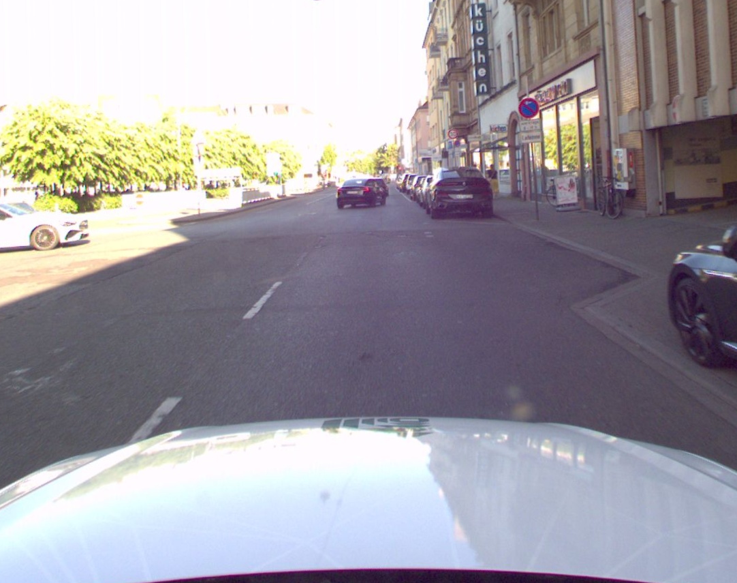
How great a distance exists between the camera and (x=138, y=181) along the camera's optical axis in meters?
54.6

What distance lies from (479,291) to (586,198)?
43.9ft

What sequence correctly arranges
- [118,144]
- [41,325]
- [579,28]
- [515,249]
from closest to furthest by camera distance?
1. [41,325]
2. [515,249]
3. [579,28]
4. [118,144]

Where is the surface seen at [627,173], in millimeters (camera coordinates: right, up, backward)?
(6443, 2920, -16211)

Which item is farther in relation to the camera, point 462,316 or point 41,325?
point 41,325

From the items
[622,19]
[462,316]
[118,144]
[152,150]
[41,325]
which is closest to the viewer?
[462,316]

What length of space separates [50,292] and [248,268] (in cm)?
308

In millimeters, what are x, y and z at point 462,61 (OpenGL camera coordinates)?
(6376, 15414, -43078)

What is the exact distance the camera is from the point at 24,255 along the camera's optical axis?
1731 centimetres

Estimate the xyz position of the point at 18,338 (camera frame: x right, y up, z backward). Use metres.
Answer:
(-3.73, -0.45, -7.23)

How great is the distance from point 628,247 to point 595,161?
30.7 ft

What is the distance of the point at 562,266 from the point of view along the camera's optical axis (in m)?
10.2

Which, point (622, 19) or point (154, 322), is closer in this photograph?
point (154, 322)

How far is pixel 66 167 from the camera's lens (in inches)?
1495

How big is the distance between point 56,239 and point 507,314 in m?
14.4

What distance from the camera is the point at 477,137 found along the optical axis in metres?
38.9

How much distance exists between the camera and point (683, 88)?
12.9 meters

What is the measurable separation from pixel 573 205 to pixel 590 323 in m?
15.8

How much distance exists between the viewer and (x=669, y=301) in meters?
5.62

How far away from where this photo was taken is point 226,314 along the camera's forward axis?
7.62m

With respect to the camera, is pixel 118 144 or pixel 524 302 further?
pixel 118 144

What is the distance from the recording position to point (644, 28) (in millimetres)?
15064

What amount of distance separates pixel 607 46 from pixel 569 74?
3542 millimetres
